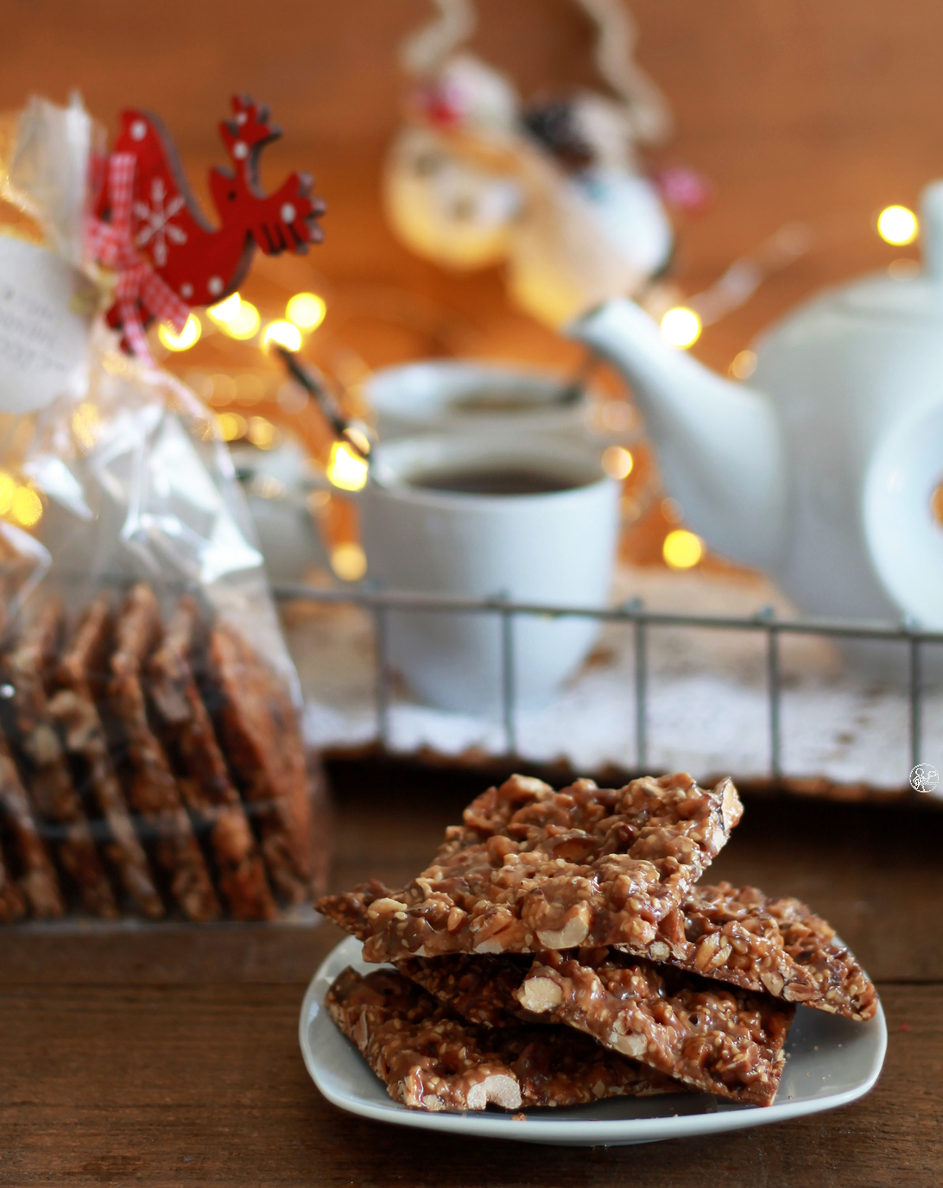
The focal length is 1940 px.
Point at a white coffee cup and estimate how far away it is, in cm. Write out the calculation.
Pixel: (490, 561)
Endpoints: (490, 435), (490, 710)
Size in the image = 710 - 435 = 275 px
Physical size ~ 8.9 cm
Depth = focal length * physical size / size in the image = 1940 * 8.9 / 275 = 62.8 cm
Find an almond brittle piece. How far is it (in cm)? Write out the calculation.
Pixel: (557, 869)
Endpoints: (325, 913), (739, 812)
Size in the image = sqrt((739 - 325)**2 + (913 - 812)**2) = 426 px
Physical size ~ 10.1 cm
Depth = focal length * physical size / size in the image = 1940 * 10.1 / 426 = 46.0 cm
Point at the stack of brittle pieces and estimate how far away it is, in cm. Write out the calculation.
Pixel: (583, 954)
Endpoints: (341, 973), (844, 950)
Size in the image = sqrt((844 - 341)**2 + (973 - 950)**2) = 504 px
Physical size ~ 11.8 cm
Depth = focal length * physical size / size in the image = 1940 * 11.8 / 504 = 45.4 cm
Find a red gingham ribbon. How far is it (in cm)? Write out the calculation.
Pixel: (130, 262)
Endpoints: (111, 154), (149, 357)
Size in the image = sqrt((149 - 111)**2 + (357 - 154)**2) = 207 px
Physical size ~ 5.8 cm
Depth = focal length * physical size / size in the image = 1940 * 5.8 / 207 = 54.4 cm
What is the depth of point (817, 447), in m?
0.621
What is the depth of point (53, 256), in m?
0.543
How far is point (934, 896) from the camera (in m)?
0.562
